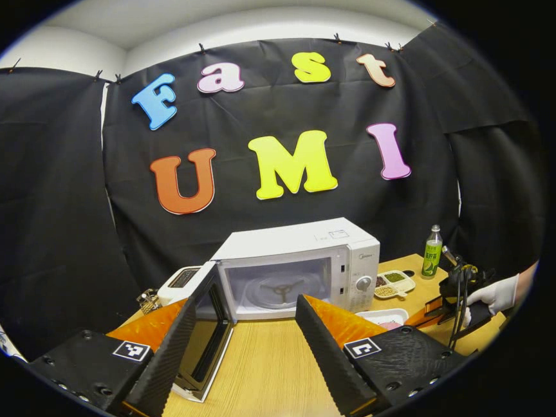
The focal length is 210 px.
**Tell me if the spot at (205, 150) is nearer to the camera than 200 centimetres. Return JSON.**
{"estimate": true}

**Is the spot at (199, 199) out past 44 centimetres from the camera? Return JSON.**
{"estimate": true}

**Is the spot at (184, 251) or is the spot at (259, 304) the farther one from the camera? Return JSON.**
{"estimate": "spot at (184, 251)"}

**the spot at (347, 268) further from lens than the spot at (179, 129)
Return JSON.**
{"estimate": false}

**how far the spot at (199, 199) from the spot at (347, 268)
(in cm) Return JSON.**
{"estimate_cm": 63.2}

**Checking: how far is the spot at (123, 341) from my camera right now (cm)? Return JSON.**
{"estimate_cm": 5.5}

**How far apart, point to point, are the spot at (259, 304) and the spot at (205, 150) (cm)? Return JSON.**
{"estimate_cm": 68.7}

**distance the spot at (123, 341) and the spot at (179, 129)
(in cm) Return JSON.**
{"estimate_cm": 92.3}

